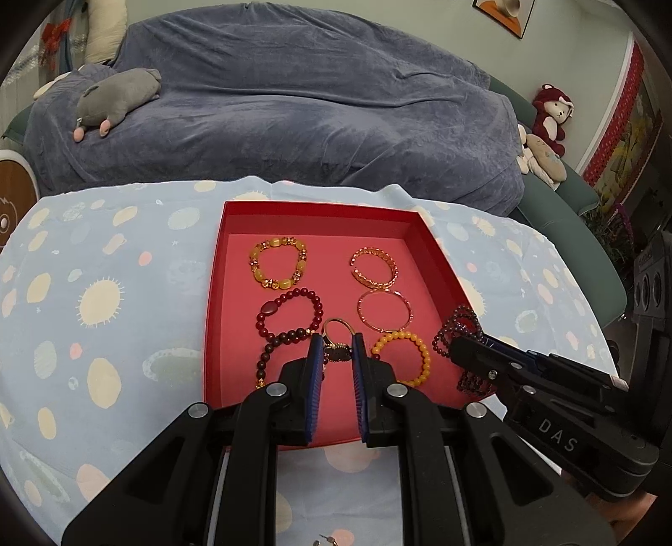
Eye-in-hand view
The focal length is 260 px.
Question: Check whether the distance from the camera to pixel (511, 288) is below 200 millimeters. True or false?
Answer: false

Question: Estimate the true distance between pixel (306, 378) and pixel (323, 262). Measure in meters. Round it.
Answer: 0.21 meters

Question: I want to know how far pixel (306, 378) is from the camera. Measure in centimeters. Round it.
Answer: 9 centimeters

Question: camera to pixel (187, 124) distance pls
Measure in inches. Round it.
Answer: 24 inches

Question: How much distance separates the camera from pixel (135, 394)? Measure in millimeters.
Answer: 150 millimeters

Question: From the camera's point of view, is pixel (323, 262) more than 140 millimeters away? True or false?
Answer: true

